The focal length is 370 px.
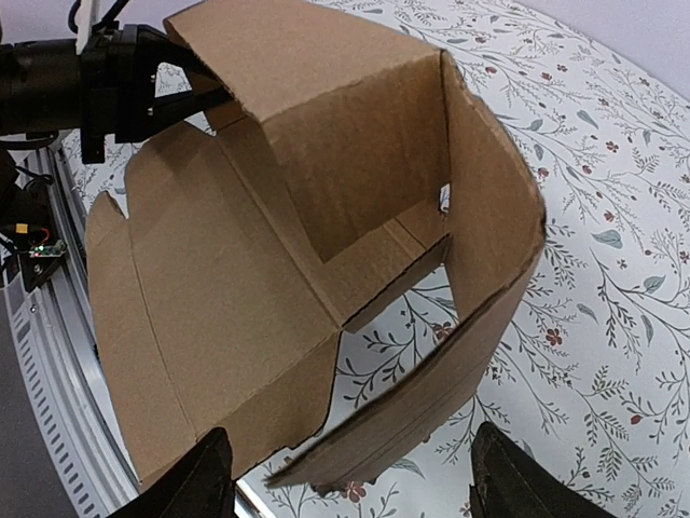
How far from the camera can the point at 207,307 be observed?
0.176 metres

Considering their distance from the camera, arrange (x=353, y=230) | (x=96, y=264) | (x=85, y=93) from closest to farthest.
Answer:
1. (x=353, y=230)
2. (x=85, y=93)
3. (x=96, y=264)

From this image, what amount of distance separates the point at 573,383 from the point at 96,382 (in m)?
0.404

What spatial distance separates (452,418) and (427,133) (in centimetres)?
21.1

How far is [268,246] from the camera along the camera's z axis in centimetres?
17.9

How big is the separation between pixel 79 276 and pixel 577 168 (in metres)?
0.534

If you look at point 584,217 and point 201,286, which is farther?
point 584,217

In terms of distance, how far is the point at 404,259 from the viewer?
0.499 feet

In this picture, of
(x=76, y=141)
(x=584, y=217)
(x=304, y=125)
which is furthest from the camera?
(x=76, y=141)

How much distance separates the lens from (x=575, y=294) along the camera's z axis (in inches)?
10.20

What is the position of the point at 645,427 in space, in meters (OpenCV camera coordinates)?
(0.235, 0.135, 0.201)

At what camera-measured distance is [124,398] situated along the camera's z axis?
0.169m

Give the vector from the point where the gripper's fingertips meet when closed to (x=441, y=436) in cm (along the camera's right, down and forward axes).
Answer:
(6.5, 7.2, 13.5)

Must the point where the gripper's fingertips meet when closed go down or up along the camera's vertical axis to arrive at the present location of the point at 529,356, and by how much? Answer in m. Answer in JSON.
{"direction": "down", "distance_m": 0.022}

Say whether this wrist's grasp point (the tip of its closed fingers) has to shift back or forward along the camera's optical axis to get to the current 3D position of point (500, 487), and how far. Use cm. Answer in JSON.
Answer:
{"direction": "back", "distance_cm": 2.1}

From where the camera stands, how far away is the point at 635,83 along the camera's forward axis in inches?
14.36

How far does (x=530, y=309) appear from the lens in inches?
10.21

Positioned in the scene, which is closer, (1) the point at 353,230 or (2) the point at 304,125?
(2) the point at 304,125

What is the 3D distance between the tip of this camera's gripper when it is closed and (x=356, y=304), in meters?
0.068

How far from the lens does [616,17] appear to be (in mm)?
363

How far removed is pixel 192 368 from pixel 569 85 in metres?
0.489

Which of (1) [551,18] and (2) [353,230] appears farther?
(1) [551,18]

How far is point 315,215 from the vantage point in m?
0.087

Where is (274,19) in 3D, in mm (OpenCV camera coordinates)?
(-25, -81, 107)

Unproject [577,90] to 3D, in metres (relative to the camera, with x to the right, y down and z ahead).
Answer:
(0.287, -0.206, 0.363)

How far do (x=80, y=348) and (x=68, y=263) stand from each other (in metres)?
0.110

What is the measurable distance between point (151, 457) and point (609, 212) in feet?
1.319
